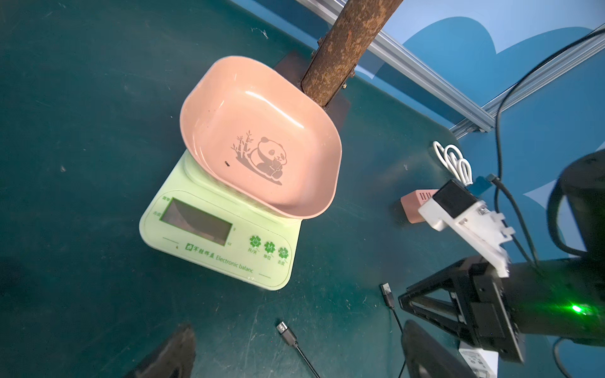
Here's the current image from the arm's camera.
- Which one, up or down in the camera frame, makes the tool point straight at the peach panda tray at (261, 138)?
= up
- how far ahead along the gripper direction is the peach panda tray
Answer in metres.
= 0.163
- Give me the side offset to the peach panda tray, measured from the fingertips. Answer in metres.
= left: 0.039
